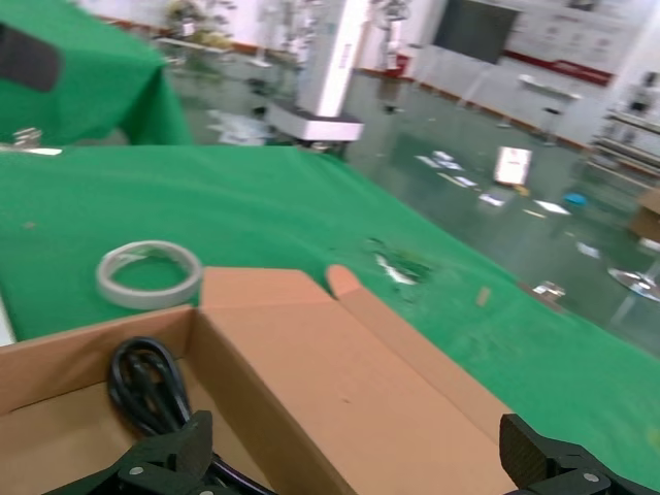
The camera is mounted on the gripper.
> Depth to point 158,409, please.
26 centimeters
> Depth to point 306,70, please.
301 centimeters
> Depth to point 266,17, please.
536 centimeters
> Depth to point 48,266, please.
37 centimeters
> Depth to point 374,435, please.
27 centimeters
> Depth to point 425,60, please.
644 centimeters
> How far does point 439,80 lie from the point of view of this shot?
640 centimeters
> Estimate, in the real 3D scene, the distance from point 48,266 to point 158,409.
21 centimeters
